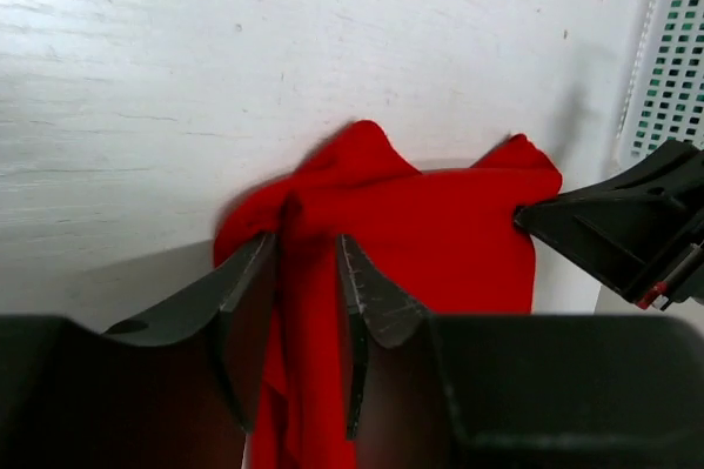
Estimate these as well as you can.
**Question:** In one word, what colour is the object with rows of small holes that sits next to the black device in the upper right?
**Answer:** White

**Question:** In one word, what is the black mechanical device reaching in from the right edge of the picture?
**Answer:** Gripper

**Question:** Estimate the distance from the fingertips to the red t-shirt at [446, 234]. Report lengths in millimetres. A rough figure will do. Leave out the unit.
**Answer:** 113

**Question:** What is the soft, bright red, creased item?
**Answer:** It is a piece of fabric, possibly a garment.

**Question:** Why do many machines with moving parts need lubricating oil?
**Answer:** Oil reduces friction and wear between the moving parts.

